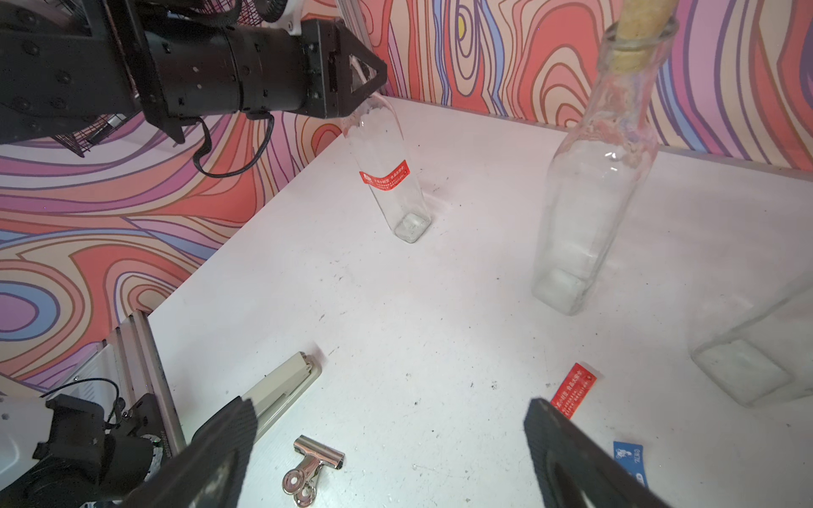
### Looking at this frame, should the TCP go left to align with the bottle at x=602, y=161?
No

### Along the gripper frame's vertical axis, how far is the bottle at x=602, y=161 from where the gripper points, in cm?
Go 5.5 cm up.

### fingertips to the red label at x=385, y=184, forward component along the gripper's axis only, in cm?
That'd be 32.2 cm.

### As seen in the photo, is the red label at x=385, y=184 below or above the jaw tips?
The red label at x=385, y=184 appears above the jaw tips in the photo.

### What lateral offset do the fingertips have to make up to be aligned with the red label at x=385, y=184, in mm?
Something like 13 mm left.

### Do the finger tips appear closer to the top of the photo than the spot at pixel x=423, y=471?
Yes.

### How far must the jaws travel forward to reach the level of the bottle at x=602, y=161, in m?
The bottle at x=602, y=161: 0.130 m.

